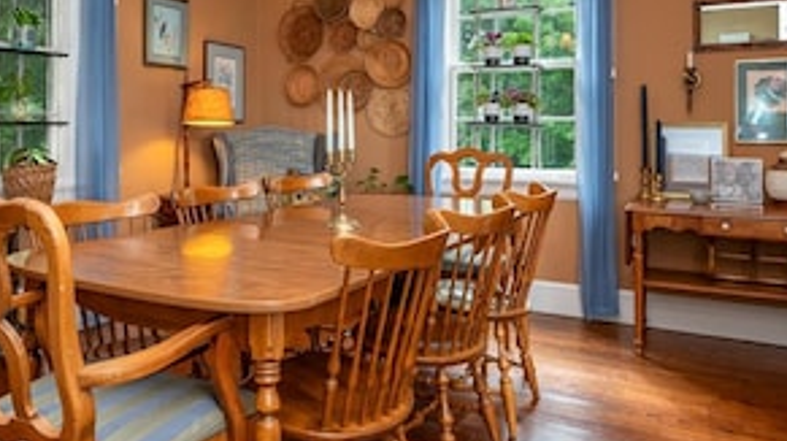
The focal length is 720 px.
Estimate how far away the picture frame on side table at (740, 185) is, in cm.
370.5
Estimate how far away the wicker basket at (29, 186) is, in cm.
340.4
